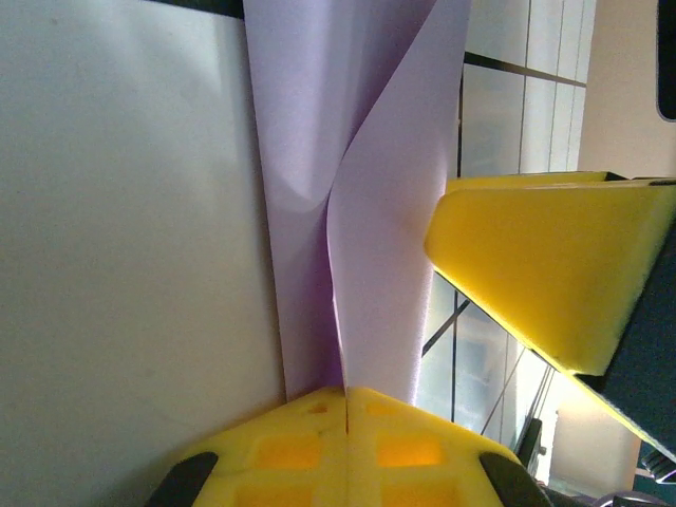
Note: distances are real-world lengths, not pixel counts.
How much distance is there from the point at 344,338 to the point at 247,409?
0.03 metres

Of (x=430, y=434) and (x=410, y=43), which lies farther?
(x=410, y=43)

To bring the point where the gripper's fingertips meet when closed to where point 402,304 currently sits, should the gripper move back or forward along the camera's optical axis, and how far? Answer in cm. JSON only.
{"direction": "forward", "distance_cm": 1.9}

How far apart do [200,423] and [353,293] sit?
4.3cm

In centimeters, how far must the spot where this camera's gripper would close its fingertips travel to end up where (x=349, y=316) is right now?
2.1

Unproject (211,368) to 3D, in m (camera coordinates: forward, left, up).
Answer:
(0.072, 0.022, -0.019)

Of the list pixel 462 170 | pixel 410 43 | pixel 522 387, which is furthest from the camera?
pixel 522 387

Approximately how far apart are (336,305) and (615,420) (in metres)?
0.69

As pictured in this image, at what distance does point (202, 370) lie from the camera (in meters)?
0.07

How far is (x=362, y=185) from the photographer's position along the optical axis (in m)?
0.10

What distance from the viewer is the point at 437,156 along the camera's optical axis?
11.7 cm

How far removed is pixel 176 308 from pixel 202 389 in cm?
1.6

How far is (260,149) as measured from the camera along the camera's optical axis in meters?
0.07

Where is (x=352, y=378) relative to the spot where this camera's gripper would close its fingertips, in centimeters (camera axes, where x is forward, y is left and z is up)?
(0.6, -0.2, 0.5)

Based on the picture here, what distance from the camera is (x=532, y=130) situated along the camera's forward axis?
0.25 m

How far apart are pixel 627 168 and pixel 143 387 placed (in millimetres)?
585

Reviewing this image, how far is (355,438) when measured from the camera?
69 mm

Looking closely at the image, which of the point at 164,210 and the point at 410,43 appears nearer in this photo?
the point at 164,210

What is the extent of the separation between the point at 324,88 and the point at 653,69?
54.0 centimetres

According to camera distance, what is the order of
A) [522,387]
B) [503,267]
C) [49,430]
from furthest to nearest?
1. [522,387]
2. [503,267]
3. [49,430]

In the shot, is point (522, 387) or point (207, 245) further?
point (522, 387)

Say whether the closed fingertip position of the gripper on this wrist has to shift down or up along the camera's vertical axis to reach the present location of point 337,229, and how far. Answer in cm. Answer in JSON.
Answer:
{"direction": "up", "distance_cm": 4.0}

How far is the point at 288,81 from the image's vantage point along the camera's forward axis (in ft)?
0.25

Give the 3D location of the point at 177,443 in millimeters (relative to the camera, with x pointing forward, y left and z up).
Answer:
(68, 26, -31)

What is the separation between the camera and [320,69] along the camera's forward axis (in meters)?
0.08

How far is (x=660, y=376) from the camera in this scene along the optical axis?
0.07 metres

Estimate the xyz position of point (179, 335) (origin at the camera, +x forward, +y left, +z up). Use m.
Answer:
(0.066, 0.025, -0.013)
